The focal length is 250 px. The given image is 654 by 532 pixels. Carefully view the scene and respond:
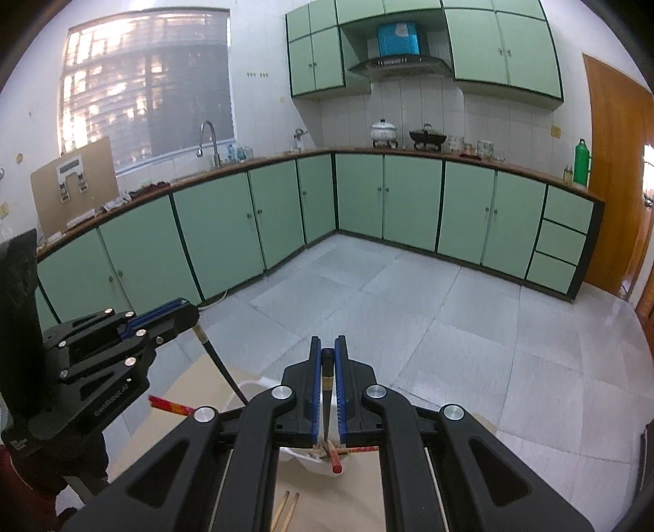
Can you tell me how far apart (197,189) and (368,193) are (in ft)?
4.307

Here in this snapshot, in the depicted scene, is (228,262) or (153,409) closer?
(153,409)

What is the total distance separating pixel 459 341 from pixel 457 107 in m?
1.862

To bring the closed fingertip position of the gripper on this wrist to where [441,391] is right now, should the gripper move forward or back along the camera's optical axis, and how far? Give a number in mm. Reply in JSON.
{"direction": "forward", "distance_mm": 756}

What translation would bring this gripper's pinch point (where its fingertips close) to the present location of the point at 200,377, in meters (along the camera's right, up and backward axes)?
(-0.255, -0.162, -0.300)

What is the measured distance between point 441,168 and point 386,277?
0.853m

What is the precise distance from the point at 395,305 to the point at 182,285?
1.245m

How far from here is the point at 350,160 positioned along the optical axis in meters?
1.894

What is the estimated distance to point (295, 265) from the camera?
1.870m

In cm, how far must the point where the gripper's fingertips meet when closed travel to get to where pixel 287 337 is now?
115.2

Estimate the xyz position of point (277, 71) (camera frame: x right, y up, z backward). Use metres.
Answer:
(-0.476, 1.984, -1.753)

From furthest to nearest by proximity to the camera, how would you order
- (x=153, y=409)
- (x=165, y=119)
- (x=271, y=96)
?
1. (x=271, y=96)
2. (x=165, y=119)
3. (x=153, y=409)

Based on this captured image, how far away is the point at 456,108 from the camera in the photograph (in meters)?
1.549

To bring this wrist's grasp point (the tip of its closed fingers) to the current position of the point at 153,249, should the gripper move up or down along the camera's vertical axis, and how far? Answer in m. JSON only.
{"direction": "up", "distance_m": 0.190}

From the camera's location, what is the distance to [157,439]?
0.298 m

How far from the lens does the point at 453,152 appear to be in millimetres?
1444

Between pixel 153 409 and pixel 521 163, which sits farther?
pixel 521 163

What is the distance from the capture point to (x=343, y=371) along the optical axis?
9.1cm

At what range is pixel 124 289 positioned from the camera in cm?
99.9

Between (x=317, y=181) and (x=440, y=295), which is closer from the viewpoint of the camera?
(x=440, y=295)

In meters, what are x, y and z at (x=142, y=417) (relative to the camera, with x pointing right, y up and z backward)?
(-0.839, -0.630, -0.779)

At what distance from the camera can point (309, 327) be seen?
1288 mm

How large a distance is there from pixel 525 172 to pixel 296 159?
1.584 m

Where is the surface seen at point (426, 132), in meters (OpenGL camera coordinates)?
(0.737, 1.080, -1.526)

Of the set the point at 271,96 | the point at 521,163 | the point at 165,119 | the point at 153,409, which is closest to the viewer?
the point at 153,409

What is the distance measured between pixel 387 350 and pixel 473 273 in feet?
3.259

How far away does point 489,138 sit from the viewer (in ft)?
4.932
